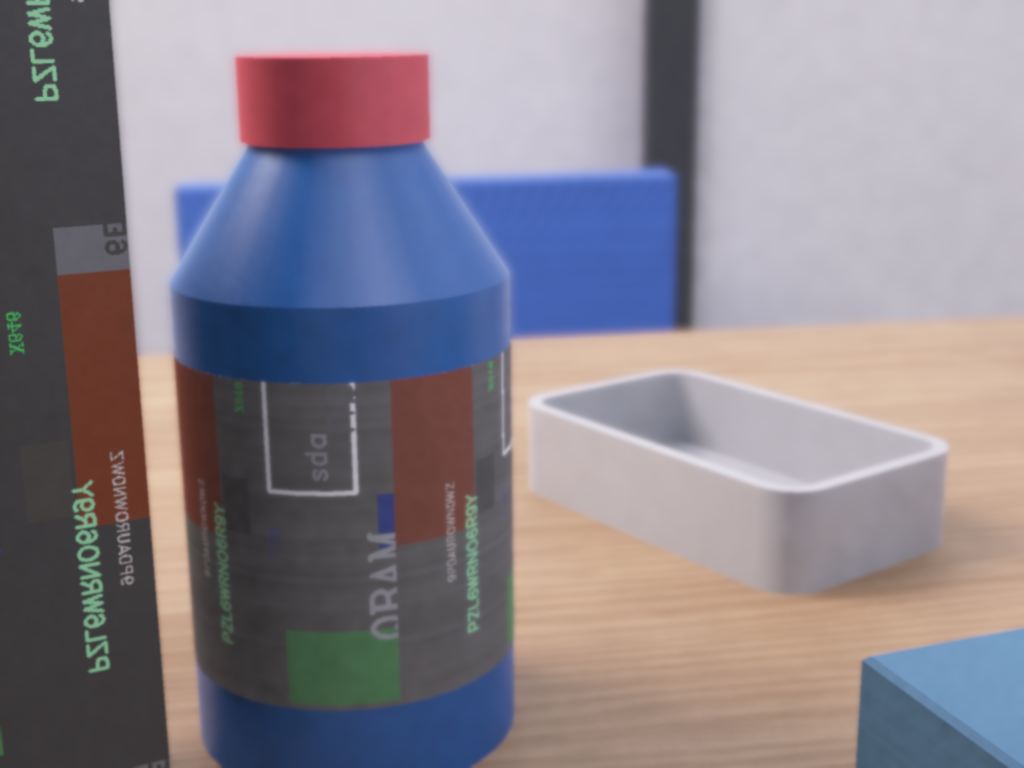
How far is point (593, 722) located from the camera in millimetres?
242

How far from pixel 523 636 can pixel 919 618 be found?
8.0 centimetres

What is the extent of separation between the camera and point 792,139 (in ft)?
8.68

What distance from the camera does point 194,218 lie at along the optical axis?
187.0cm

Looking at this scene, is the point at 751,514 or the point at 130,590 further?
the point at 751,514

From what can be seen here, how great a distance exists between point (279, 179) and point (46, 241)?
56mm

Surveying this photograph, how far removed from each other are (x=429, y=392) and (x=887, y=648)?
11.6 centimetres

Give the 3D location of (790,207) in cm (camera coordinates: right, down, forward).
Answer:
(53.3, -33.8, 267.9)

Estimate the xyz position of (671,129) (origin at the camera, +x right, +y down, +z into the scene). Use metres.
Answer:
(0.292, -0.467, 2.565)

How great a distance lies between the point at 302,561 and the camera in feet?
0.69

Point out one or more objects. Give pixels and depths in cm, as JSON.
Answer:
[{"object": "bottle", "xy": [345, 433], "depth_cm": 20.4}]

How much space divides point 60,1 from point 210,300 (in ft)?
0.20

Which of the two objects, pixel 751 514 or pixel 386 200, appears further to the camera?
pixel 751 514

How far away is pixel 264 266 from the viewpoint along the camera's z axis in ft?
0.67

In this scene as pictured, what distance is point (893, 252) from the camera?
105.88 inches

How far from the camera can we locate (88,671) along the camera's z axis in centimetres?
16.9

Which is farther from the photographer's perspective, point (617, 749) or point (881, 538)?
point (881, 538)

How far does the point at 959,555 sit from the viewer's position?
1.031 ft
